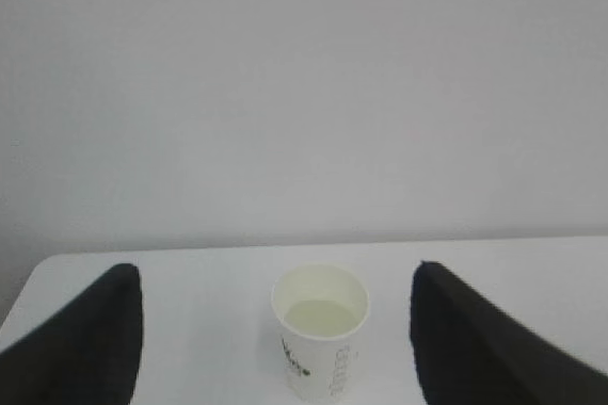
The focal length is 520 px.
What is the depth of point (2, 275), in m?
0.744
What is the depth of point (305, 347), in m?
0.426
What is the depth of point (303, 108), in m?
0.581
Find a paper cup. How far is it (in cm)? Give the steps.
Pixel: (320, 301)
Opposite edges: (320, 264), (320, 403)
Apparent span = 403 − 264 = 139 px
Physical span ≈ 12.6 cm
Depth = focal length × physical span / apparent span = 520 × 12.6 / 139 = 47.1 cm
